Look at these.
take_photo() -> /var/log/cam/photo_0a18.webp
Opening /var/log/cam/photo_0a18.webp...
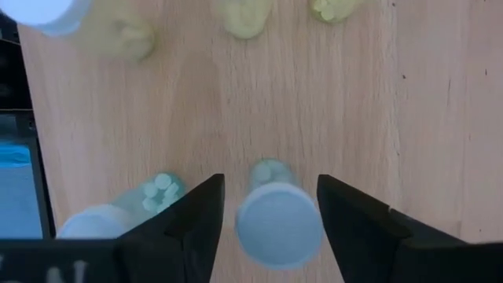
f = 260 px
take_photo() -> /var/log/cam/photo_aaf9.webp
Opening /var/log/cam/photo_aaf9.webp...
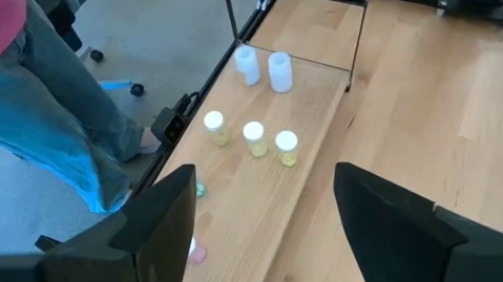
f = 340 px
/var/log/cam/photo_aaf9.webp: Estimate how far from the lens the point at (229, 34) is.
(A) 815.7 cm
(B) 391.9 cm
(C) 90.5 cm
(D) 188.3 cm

D

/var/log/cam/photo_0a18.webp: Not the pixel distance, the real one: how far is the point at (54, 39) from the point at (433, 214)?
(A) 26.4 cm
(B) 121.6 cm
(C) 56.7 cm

A

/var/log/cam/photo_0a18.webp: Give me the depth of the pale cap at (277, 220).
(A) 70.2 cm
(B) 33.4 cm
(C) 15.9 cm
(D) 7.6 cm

D

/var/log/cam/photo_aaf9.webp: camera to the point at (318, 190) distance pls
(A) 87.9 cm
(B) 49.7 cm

B

